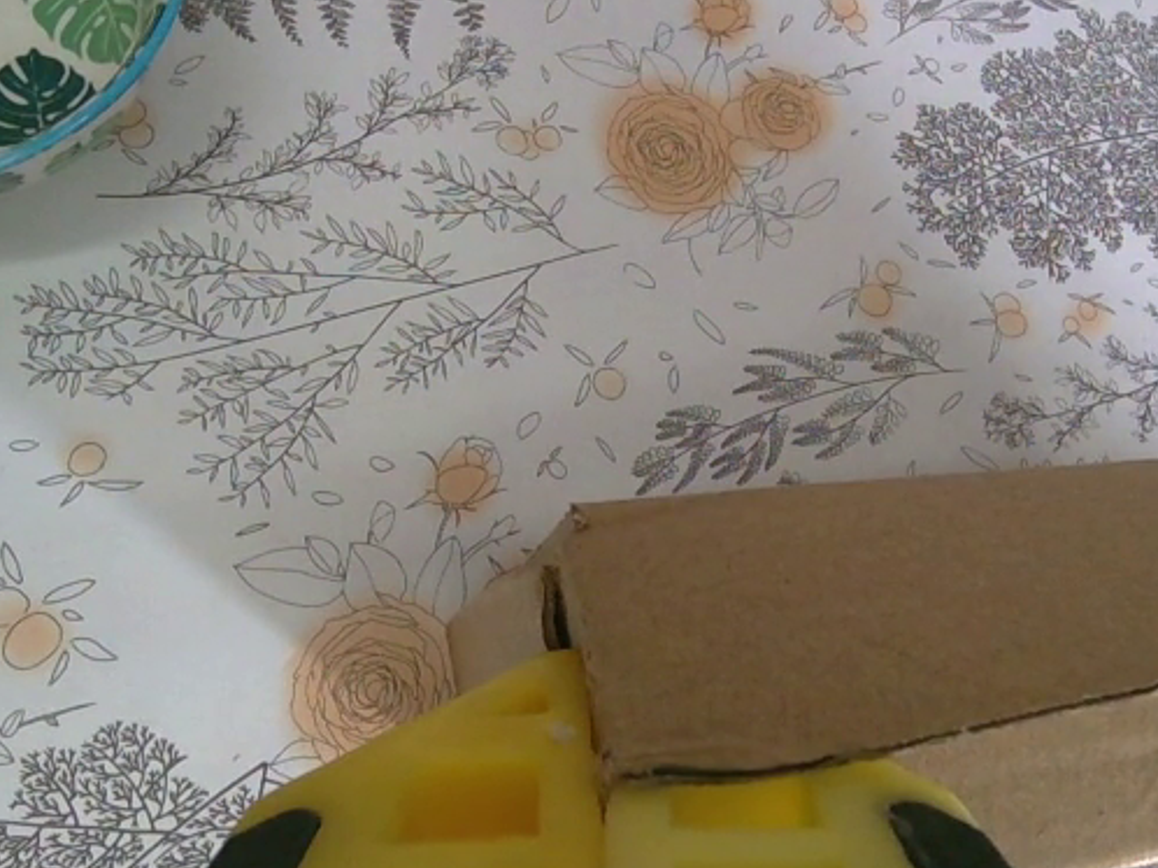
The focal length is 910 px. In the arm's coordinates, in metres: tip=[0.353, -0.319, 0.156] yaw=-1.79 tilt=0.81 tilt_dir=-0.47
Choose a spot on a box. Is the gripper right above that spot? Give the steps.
Box: pixel (1084, 645)
Where the gripper would land: (465, 690)
Error right in the picture ≈ 0.048 m
Error up in the picture ≈ 0.006 m
Picture right, in the arm's axes = (cos(yaw), sin(yaw)) = (cos(-1.79), sin(-1.79)) = (-0.217, -0.976)
Picture up, in the arm's axes = (-sin(yaw), cos(yaw)) = (0.976, -0.217)
Move = error right · picture right + error up · picture up = 0.048 · (-0.217, -0.976) + 0.006 · (0.976, -0.217) = (-0.005, -0.048) m
Target = tip + move = (0.353, -0.319) + (-0.005, -0.048) = (0.348, -0.367) m
Distance to move = √((-0.005)² + (-0.048)²) = 0.048 m
Lined up (within 0.02 m)? 0.048 ≥ 0.02, so no
